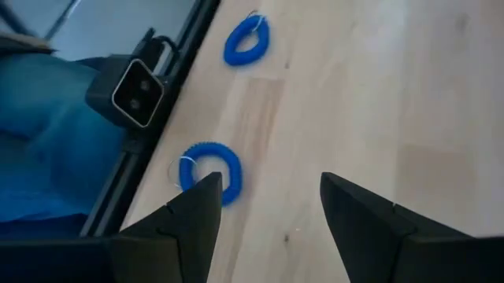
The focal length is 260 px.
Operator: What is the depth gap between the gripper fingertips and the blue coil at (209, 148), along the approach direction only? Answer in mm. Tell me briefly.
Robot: 91 millimeters or so.
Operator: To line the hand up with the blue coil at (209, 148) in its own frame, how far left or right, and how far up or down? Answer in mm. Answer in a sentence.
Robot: Go 44 millimeters to the left and 22 millimeters down.
